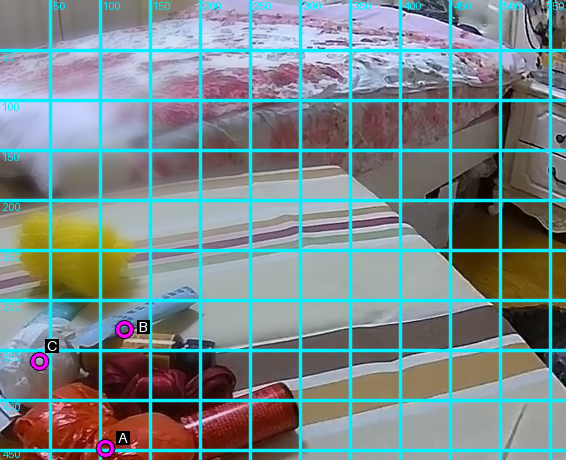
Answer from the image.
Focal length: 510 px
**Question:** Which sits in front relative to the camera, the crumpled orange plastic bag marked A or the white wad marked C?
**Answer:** The crumpled orange plastic bag.

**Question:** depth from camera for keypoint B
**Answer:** 24.7 cm.

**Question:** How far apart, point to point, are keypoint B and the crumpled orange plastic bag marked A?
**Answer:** 9.5 cm.

